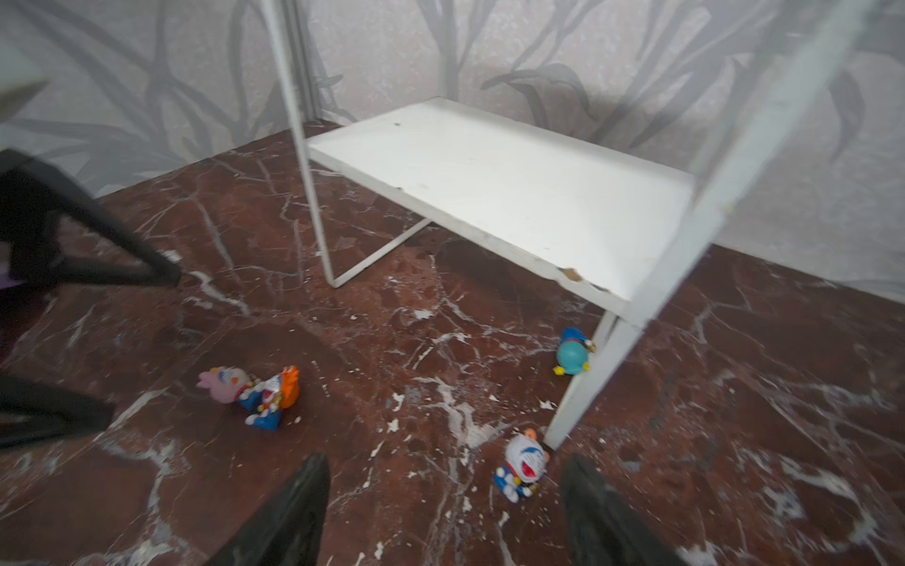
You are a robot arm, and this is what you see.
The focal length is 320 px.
(1) From the camera, how far is the pink figurine @ x=224, y=380? Tell me briefly.
Solution: From where the picture was taken, the pink figurine @ x=224, y=380 is about 27.0 centimeters away.
(2) What's the minimum gripper opening that fits around the pink figurine @ x=224, y=380? Tell me briefly.
Solution: The estimated width of the pink figurine @ x=224, y=380 is 3.3 centimeters.
(3) Depth reading at the teal figurine @ x=573, y=348? Tell me briefly.
Solution: The estimated depth of the teal figurine @ x=573, y=348 from the camera is 31.5 centimeters.
